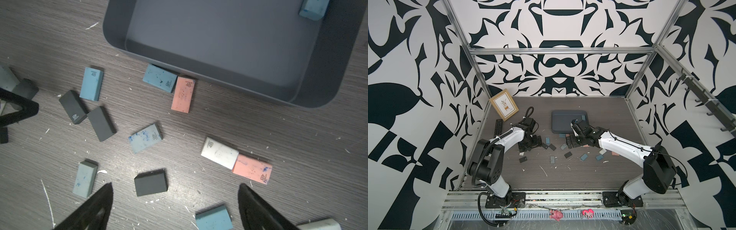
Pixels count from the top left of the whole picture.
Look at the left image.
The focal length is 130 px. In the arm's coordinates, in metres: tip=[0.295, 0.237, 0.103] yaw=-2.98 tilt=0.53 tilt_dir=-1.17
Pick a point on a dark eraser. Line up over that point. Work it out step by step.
Dark eraser: at (150, 184)
Where the gripper would land: (188, 157)
Error right in the image ≈ -0.052 m
Error up in the image ≈ -0.036 m
Image right, in the arm's axes = (cos(yaw), sin(yaw)) = (cos(-2.98), sin(-2.98)) = (-0.987, -0.161)
Image up, in the arm's axes = (-sin(yaw), cos(yaw)) = (0.161, -0.987)
Move = error right × image right + error up × image up = -0.052 × (-0.987, -0.161) + (-0.036) × (0.161, -0.987) = (0.046, 0.044) m
Target = tip + move = (0.295, 0.237) + (0.046, 0.044) = (0.341, 0.281) m
Distance to move = √(0.046² + 0.044²) = 0.064 m
Lined up to begin with (within 0.02 m)? 0.064 ≥ 0.02, so no
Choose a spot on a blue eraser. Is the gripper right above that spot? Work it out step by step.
Blue eraser: at (213, 218)
Where the gripper would land: (188, 157)
Error right in the image ≈ 0.035 m
Error up in the image ≈ -0.074 m
Image right, in the arm's axes = (cos(yaw), sin(yaw)) = (cos(-2.98), sin(-2.98)) = (-0.987, -0.161)
Image up, in the arm's axes = (-sin(yaw), cos(yaw)) = (0.161, -0.987)
Move = error right × image right + error up × image up = 0.035 × (-0.987, -0.161) + (-0.074) × (0.161, -0.987) = (-0.046, 0.067) m
Target = tip + move = (0.295, 0.237) + (-0.046, 0.067) = (0.249, 0.304) m
Distance to move = √((-0.046)² + 0.067²) = 0.081 m
Lined up (within 0.02 m)? 0.081 ≥ 0.02, so no
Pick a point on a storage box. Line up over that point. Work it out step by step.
Storage box: at (219, 39)
Where the gripper would land: (188, 157)
Error right in the image ≈ 0.043 m
Error up in the image ≈ 0.154 m
Image right, in the arm's axes = (cos(yaw), sin(yaw)) = (cos(-2.98), sin(-2.98)) = (-0.987, -0.161)
Image up, in the arm's axes = (-sin(yaw), cos(yaw)) = (0.161, -0.987)
Move = error right × image right + error up × image up = 0.043 × (-0.987, -0.161) + 0.154 × (0.161, -0.987) = (-0.018, -0.159) m
Target = tip + move = (0.295, 0.237) + (-0.018, -0.159) = (0.277, 0.078) m
Distance to move = √((-0.018)² + (-0.159)²) = 0.160 m
Lined up to begin with (within 0.02 m)? 0.160 ≥ 0.02, so no
